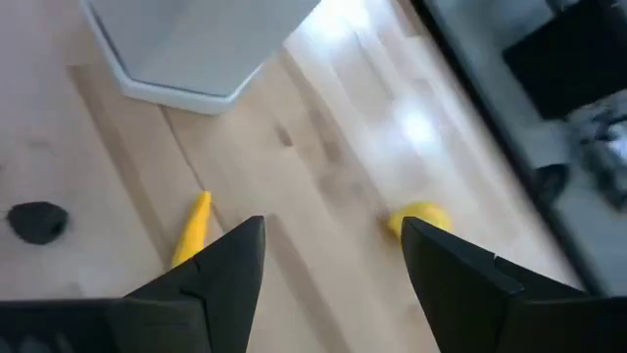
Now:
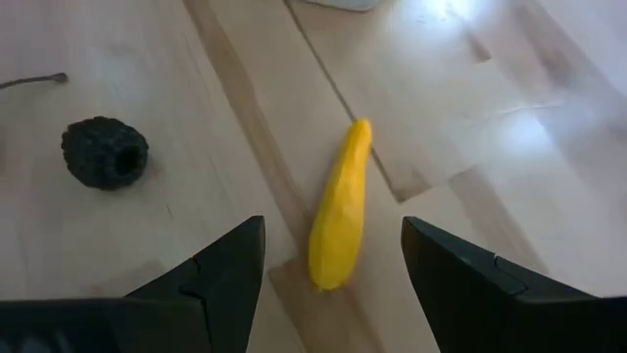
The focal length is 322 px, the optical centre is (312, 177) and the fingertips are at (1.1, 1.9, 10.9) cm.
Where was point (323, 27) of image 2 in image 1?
[187, 125]
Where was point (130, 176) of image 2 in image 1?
[57, 236]
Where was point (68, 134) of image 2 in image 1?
[13, 212]
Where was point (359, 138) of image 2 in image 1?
[202, 204]
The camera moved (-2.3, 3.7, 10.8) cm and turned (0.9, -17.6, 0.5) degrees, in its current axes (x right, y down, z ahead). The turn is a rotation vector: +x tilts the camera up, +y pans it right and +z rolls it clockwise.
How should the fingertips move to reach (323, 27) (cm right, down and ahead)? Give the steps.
Match in image 1: (187, 125)
Lens distortion: small
Corrected for the turn = (187, 125) rotated by (-0.9, 17.6, -0.5) degrees = (291, 134)
Parallax in y = 134 - 27 = 107 px
Pixels from centre = 134 - 177 = -43 px
Depth = (focal length * move down - pixels from centre * move ahead) / parallax = (322 * 3.7 - (-43) * 10.8) / 107 = (1191.4 - (-464.4)) / 107 = 1655.8 / 107 = 15.5 cm
Right of the camera = (x - centre x) * depth / focal length = (323 - 312) * 15.5 / 322 = 0.5 cm
Down from the camera = (y - centre y) * depth / focal length = (27 - 177) * 15.5 / 322 = -7.2 cm
From the fingertips = (right, down, depth) - fingertips = (0.5, -7.2, 15.5) - (1.1, 1.9, 10.9) = (-0.6, -9.1, 4.6) cm
Between the fingers? no
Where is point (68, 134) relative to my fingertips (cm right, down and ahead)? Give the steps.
Match in image 1: (13, 212)
Lens distortion: small
Corrected for the turn = (13, 212) rotated by (-0.9, 17.6, -0.5) degrees = (160, 212)
Parallax in x = 160 - 68 = 92 px
Pixels from centre = 160 - 312 = -152 px
Depth = (focal length * move right - pixels from centre * move ahead) / parallax = (322 * (-2.3) - (-152) * 10.8) / 92 = (-740.6 - (-1641.6)) / 92 = 901 / 92 = 9.8 cm
Right of the camera = (x - centre x) * depth / focal length = (68 - 312) * 9.8 / 322 = -7.4 cm
Down from the camera = (y - centre y) * depth / focal length = (134 - 177) * 9.8 / 322 = -1.3 cm
From the fingertips = (right, down, depth) - fingertips = (-7.4, -1.3, 9.8) - (1.1, 1.9, 10.9) = (-8.5, -3.2, -1.1) cm
Between the fingers? no
